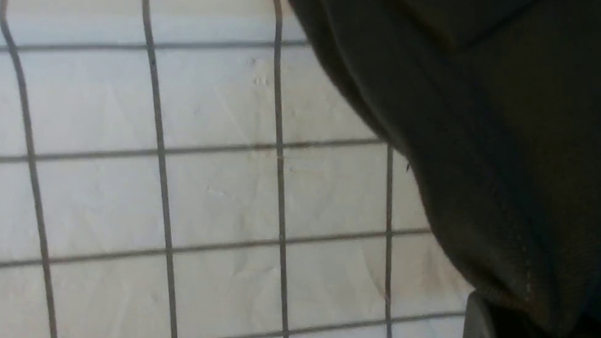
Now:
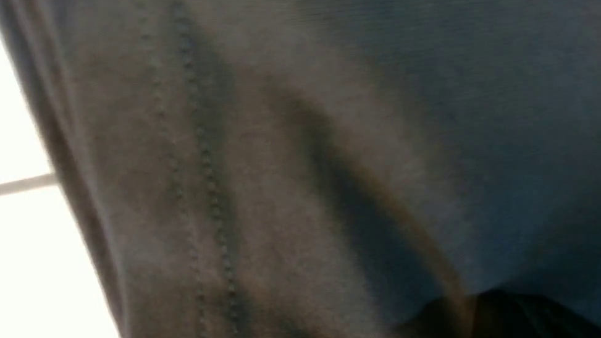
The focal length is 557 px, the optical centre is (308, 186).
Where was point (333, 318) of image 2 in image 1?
out of view
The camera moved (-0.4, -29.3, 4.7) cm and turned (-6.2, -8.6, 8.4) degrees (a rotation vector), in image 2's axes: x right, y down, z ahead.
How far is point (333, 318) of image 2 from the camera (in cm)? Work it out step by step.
In image 1: out of view, so can't triangulate
Estimated depth ≈ 11.0 cm
